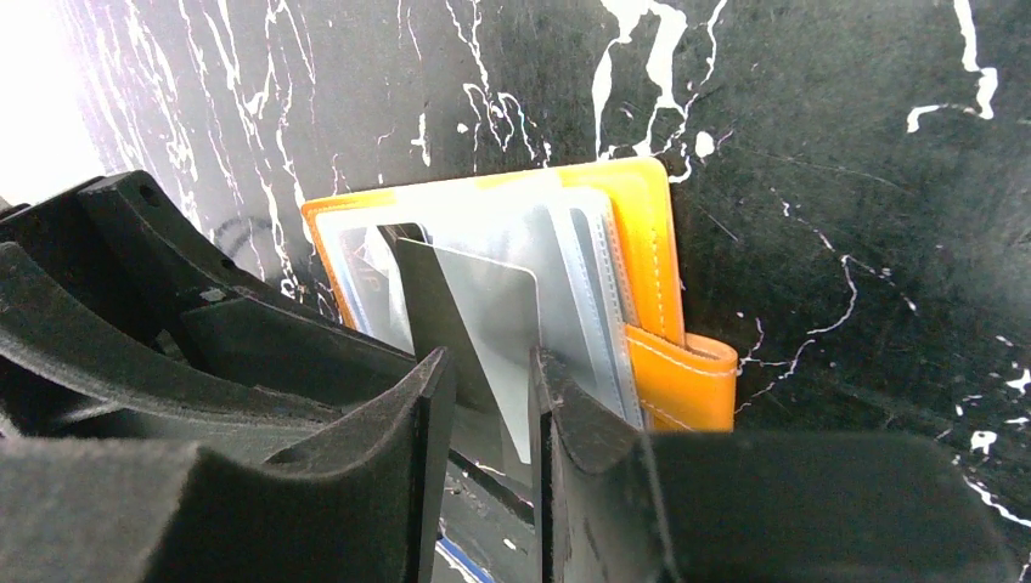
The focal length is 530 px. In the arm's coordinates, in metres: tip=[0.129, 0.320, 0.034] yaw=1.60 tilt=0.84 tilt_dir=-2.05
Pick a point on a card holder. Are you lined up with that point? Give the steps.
Card holder: pixel (685, 377)
Going straight down, the gripper lands at: (515, 343)
Offset right in the picture ~ 0.051 m
Offset up in the picture ~ 0.014 m (as if seen from straight overhead; perspective puts the point's pixel below the landing spot)
Picture right, in the arm's axes = (cos(yaw), sin(yaw)) = (cos(1.60), sin(1.60)) = (-0.029, 1.000)
Picture up, in the arm's axes = (-sin(yaw), cos(yaw)) = (-1.000, -0.029)
Move = offset right * picture right + offset up * picture up = 0.051 * (-0.029, 1.000) + 0.014 * (-1.000, -0.029) = (-0.015, 0.051) m
New position = tip + move = (0.129, 0.320) + (-0.015, 0.051) = (0.114, 0.371) m
Length of the move = sqrt((-0.015)**2 + 0.051**2) = 0.053 m
Lined up (within 0.02 m)? 0.053 >= 0.02, so no
